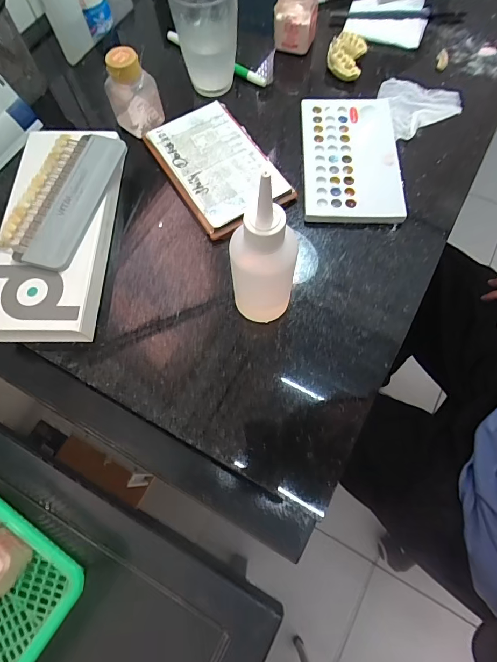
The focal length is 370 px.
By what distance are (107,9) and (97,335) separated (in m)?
0.419

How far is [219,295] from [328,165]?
0.566 feet

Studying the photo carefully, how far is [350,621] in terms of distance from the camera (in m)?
0.884

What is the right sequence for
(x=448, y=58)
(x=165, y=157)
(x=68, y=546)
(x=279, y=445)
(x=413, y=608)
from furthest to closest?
(x=413, y=608)
(x=448, y=58)
(x=165, y=157)
(x=68, y=546)
(x=279, y=445)

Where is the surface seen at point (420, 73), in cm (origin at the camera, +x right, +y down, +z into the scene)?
(19.7, -29.4, 42.5)

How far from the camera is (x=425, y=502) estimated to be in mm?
483

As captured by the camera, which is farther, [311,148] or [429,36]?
[429,36]

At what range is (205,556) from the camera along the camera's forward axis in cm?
32.7

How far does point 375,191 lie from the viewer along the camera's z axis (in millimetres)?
355

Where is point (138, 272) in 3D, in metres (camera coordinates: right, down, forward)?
(-0.102, -0.054, 0.344)

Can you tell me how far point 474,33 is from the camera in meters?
0.445

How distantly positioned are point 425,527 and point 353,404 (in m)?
0.305

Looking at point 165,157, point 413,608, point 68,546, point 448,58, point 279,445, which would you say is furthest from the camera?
point 413,608

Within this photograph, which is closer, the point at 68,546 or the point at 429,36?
the point at 68,546

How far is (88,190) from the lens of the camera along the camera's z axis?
0.338 meters

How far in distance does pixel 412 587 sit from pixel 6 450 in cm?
94.9

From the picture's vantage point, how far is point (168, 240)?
35.5 cm

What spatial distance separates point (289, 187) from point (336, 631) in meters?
1.009

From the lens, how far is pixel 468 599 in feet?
1.757

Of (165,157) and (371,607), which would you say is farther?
(371,607)

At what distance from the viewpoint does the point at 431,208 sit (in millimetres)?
362

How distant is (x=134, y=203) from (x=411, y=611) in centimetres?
106.6

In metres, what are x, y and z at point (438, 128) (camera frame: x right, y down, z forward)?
(0.202, -0.216, 0.397)
